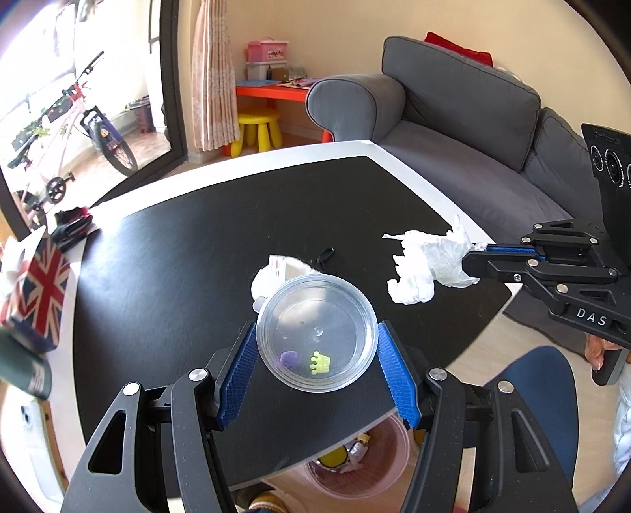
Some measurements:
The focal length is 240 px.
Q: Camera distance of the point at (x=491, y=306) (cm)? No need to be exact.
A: 29
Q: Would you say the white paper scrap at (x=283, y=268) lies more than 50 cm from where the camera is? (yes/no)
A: No
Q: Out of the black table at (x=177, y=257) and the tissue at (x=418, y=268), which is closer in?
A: tissue
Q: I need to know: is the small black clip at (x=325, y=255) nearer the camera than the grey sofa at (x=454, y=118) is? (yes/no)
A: Yes
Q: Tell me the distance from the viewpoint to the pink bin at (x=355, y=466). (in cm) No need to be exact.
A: 46
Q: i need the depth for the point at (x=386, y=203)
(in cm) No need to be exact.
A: 41
